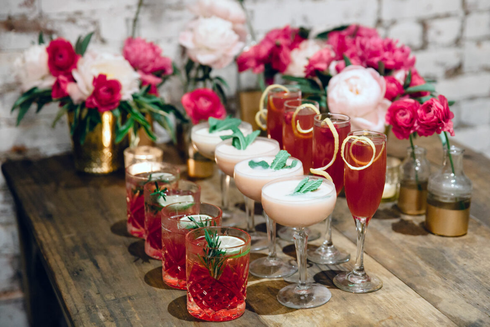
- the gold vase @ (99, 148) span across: 0.1 metres.
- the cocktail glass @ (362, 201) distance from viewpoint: 1.1 metres.
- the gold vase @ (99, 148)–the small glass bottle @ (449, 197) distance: 0.6 metres.
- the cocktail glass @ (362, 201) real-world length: 0.2 metres.
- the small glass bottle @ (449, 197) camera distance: 1.2 metres.
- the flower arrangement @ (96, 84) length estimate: 0.3 metres.
